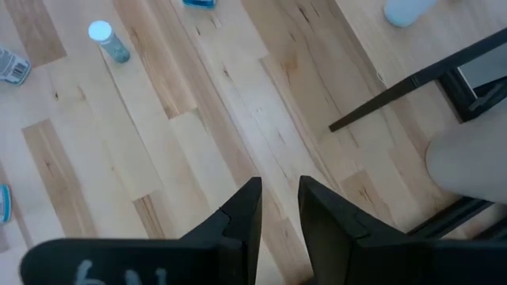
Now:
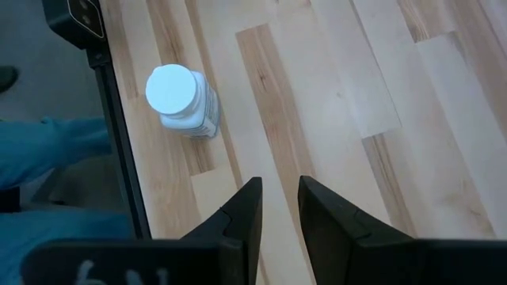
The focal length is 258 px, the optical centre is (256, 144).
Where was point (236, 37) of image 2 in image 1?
[22, 132]
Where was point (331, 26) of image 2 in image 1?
[103, 114]
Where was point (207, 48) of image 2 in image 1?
out of view
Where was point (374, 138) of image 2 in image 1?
[142, 199]
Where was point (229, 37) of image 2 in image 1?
[16, 133]
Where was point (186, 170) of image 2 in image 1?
out of view
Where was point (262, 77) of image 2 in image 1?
[48, 164]
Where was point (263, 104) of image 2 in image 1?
[50, 186]
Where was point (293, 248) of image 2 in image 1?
out of view
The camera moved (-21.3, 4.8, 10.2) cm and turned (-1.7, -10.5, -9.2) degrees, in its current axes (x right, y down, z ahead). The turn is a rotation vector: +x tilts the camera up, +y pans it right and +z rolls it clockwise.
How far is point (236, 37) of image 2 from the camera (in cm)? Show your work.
Same point in image 1: (22, 132)
Lens distortion: small
With the camera's turn undone = (22, 132) rotated by (1.7, 10.5, 9.2) degrees = (100, 97)
Parallax in x = 100 - 236 = -136 px
Pixels from centre = 100 - 256 = -156 px
Depth = (focal length * move right - pixels from centre * move ahead) / parallax = (258 * (-21.3) - (-156) * 10.2) / (-136) = (-5495.4 - (-1591.2)) / (-136) = -3904.2 / (-136) = 28.7 cm
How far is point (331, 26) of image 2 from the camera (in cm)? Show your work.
Same point in image 1: (103, 114)
Lens distortion: small
With the camera's turn undone = (103, 114) rotated by (1.7, 10.5, 9.2) degrees = (167, 90)
Parallax in x = 167 - 331 = -164 px
Pixels from centre = 167 - 256 = -89 px
Depth = (focal length * move right - pixels from centre * move ahead) / parallax = (258 * (-21.3) - (-89) * 10.2) / (-164) = (-5495.4 - (-907.8)) / (-164) = -4587.6 / (-164) = 28.0 cm
